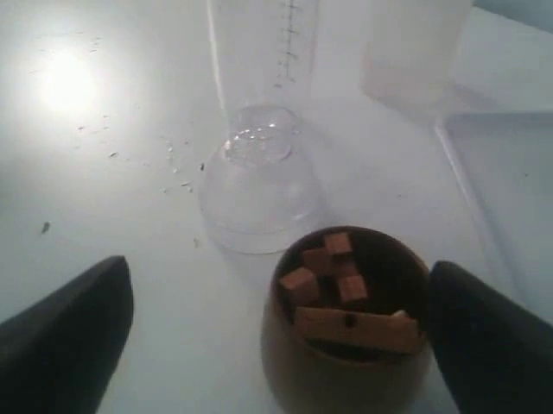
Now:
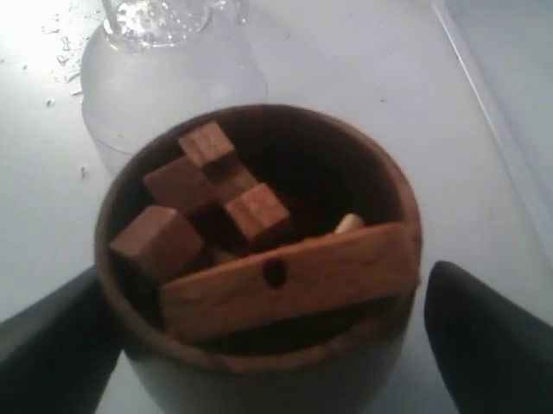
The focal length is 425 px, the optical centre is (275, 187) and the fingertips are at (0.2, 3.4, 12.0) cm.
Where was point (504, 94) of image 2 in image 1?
[488, 195]
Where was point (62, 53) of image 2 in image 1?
[169, 154]
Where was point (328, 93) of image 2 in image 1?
[363, 188]
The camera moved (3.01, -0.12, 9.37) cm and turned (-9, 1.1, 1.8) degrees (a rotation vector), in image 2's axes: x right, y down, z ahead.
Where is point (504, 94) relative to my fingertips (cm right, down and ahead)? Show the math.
Same point in image 1: (488, 195)
Lens distortion: small
With the camera's turn undone = (488, 195) rotated by (9, -1.1, -1.8) degrees = (479, 121)
Disparity in y = 121 − 94 = 27 px
Pixels from centre = 121 − 187 = -66 px
Depth = (focal length × move down − pixels from centre × move ahead) ÷ disparity = (425 × (-0.12) − (-66) × 9.37) ÷ 27 = (-51 − (-618.42)) ÷ 27 = 567.42 ÷ 27 = 21.0 cm
Right of the camera = (x − centre x) × depth ÷ focal length = (504 − 275) × 21.0 ÷ 425 = 11.3 cm
Down from the camera = (y − centre y) × depth ÷ focal length = (94 − 187) × 21.0 ÷ 425 = -4.6 cm
Offset = (right, down, depth) − fingertips = (11.3, -4.6, 21.0) − (0.2, 3.4, 12.0) = (11.1, -8.0, 9.0) cm
Between the fingers? no
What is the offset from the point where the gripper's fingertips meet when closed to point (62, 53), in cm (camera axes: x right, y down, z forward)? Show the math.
Same point in image 1: (169, 154)
Lens distortion: small
With the camera's turn undone = (169, 154) rotated by (9, -1.1, -1.8) degrees = (155, 89)
Disparity in x = 155 − 62 = 93 px
Pixels from centre = 155 − 275 = -120 px
Depth = (focal length × move right − pixels from centre × move ahead) ÷ disparity = (425 × 3.01 − (-120) × 9.37) ÷ 93 = (1279.25 − (-1124.4)) ÷ 93 = 2403.65 ÷ 93 = 25.8 cm
Right of the camera = (x − centre x) × depth ÷ focal length = (62 − 275) × 25.8 ÷ 425 = -12.9 cm
Down from the camera = (y − centre y) × depth ÷ focal length = (53 − 187) × 25.8 ÷ 425 = -8.1 cm
Offset = (right, down, depth) − fingertips = (-12.9, -8.1, 25.8) − (0.2, 3.4, 12.0) = (-13.1, -11.5, 13.8) cm
Between the fingers? no
